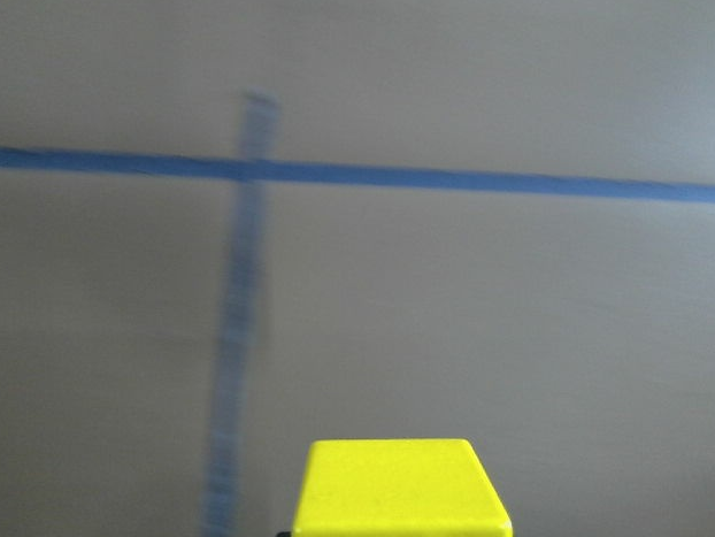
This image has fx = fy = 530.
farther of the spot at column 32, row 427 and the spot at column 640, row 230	the spot at column 640, row 230
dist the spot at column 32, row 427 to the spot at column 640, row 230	33.2 centimeters
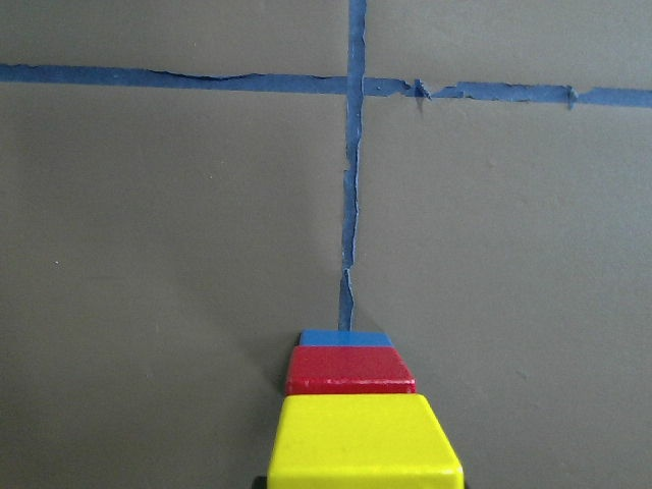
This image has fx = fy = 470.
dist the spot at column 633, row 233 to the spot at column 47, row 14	36.1 centimeters
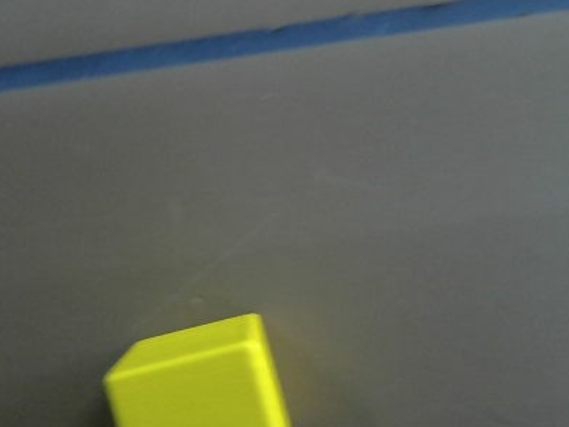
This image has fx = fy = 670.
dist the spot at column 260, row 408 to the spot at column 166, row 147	11.4 centimeters
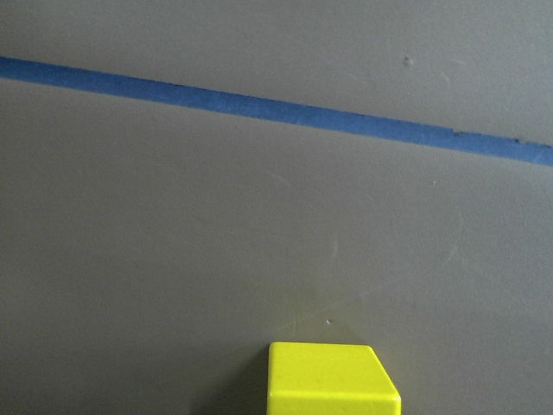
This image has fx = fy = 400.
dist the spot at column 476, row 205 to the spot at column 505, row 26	8.7 centimeters
